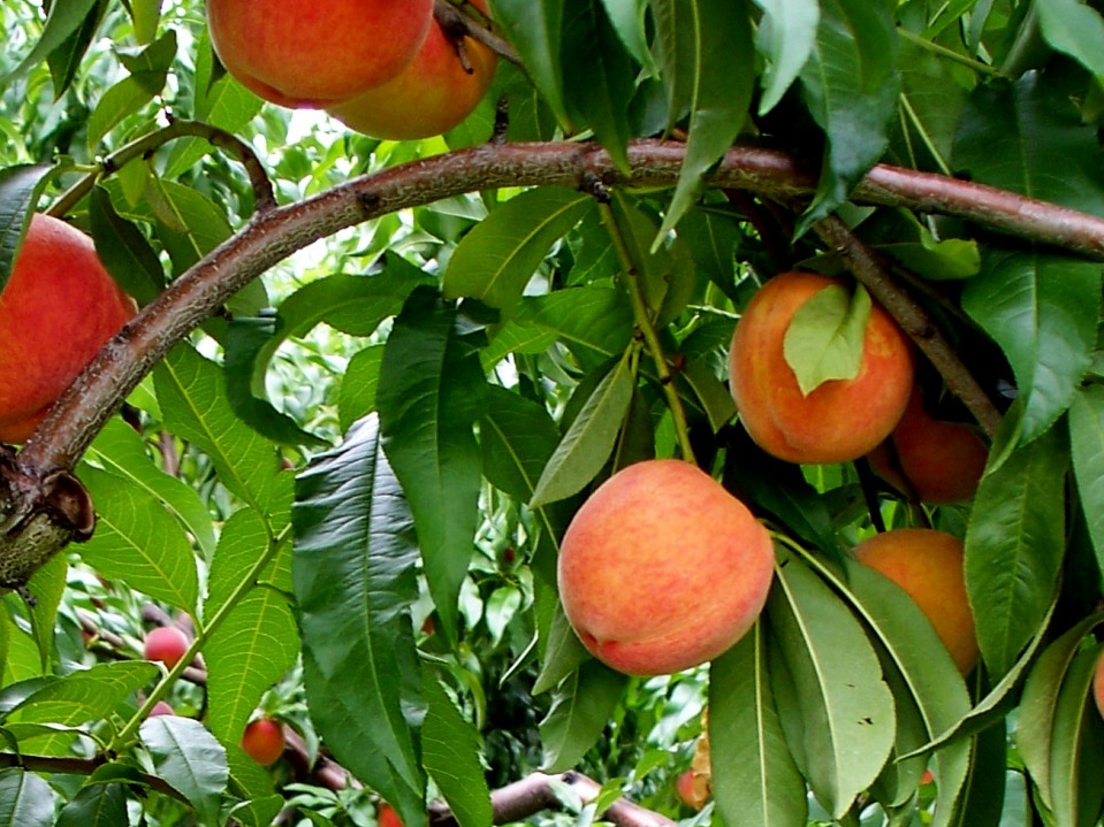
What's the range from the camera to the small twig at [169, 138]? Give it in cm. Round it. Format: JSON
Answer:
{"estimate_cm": 98}
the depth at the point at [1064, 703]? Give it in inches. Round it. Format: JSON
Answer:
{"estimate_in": 35}
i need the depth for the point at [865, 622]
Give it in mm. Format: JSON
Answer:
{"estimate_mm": 903}
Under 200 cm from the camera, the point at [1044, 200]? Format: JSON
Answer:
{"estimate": true}
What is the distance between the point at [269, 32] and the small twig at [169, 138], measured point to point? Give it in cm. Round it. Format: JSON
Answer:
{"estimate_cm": 12}
